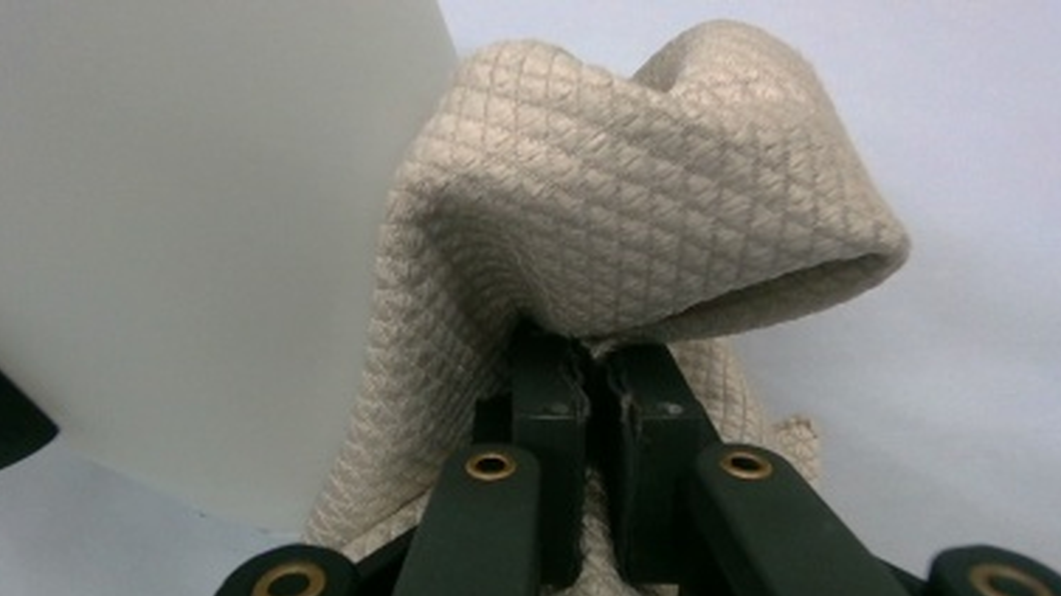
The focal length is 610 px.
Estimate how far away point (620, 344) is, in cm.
9.2
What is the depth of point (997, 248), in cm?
12.6
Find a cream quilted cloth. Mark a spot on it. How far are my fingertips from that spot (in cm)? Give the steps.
Where the fingertips would meet: pixel (578, 384), depth ≈ 11.2 cm
Cream quilted cloth: pixel (612, 237), depth ≈ 7.5 cm
Ahead = object depth - fingertip depth = 7.5 - 11.2 = -3.7 cm
Right of the fingertips ≈ 0.1 cm
Down from the fingertips ≈ -2.1 cm
Total distance = √(ahead² + right² + down²) = √((-3.7)² + 0.1² + (-2.1)²) = 4.3 cm
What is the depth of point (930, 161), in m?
0.141
